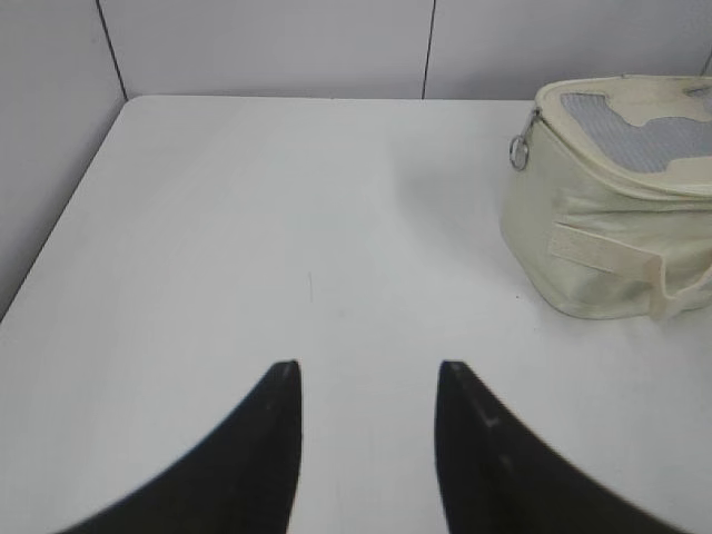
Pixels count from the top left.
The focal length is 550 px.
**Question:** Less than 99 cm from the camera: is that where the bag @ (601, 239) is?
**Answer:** Yep

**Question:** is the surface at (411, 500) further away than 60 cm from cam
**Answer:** Nope

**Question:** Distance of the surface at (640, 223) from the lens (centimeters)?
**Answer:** Approx. 39.5 cm

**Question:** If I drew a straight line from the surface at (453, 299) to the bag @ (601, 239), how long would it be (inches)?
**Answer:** Approx. 5.1 in

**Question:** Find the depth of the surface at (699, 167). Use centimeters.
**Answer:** Approx. 38.1 cm

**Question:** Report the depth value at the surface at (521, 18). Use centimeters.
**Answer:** Approx. 72.7 cm

